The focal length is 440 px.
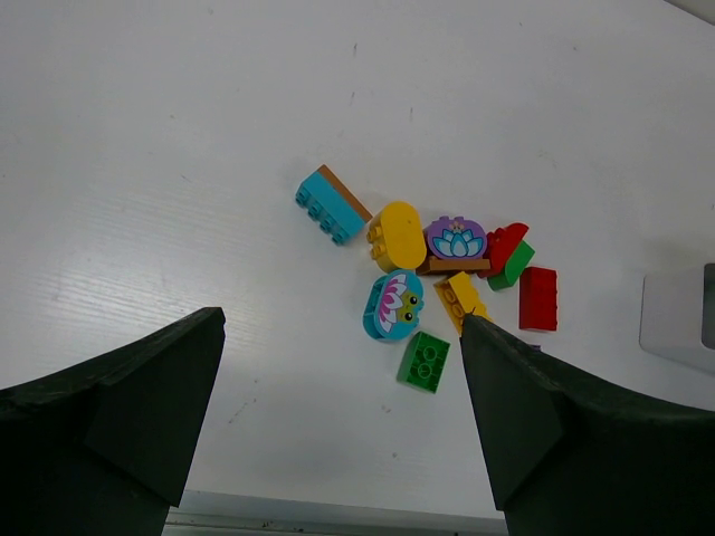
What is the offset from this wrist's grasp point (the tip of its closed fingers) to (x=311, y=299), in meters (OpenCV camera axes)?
(-0.035, 0.008, 0.237)

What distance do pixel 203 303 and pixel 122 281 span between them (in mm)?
64

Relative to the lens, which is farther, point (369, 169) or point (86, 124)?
point (369, 169)

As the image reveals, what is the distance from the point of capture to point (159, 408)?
0.10 m

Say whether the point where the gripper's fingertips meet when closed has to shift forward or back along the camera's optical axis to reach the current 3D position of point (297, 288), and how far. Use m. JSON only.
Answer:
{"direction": "forward", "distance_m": 0.235}

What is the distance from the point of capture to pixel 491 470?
4.54 inches

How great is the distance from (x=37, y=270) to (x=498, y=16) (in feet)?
1.77

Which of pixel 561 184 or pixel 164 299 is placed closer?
pixel 164 299

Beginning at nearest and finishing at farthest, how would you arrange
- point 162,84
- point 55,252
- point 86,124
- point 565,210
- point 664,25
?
point 55,252 < point 86,124 < point 162,84 < point 565,210 < point 664,25

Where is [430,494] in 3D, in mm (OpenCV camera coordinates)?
(66, 199, 391)

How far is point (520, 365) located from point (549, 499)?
1.05 inches

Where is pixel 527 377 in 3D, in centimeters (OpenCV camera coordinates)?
(3.5, 2.2, 9.1)

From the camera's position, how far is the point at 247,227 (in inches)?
14.96

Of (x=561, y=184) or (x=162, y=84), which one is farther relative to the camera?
(x=561, y=184)

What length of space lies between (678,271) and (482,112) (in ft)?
0.90

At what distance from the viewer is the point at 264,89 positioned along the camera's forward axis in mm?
406

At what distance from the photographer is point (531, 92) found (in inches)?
19.93

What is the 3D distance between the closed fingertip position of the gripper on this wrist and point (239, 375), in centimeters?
23.8

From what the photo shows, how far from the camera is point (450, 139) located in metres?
0.46

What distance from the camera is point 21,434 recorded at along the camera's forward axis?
0.201ft

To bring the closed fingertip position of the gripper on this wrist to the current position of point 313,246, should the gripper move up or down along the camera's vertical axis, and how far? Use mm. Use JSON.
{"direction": "up", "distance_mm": 40}

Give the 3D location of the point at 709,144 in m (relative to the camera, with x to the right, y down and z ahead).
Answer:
(0.478, -0.173, 0.589)

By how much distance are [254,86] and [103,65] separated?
0.410 ft

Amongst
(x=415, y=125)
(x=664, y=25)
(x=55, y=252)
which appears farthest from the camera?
(x=664, y=25)

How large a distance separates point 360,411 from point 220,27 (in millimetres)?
373

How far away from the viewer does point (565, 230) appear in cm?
48.7

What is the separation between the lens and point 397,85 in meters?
0.45
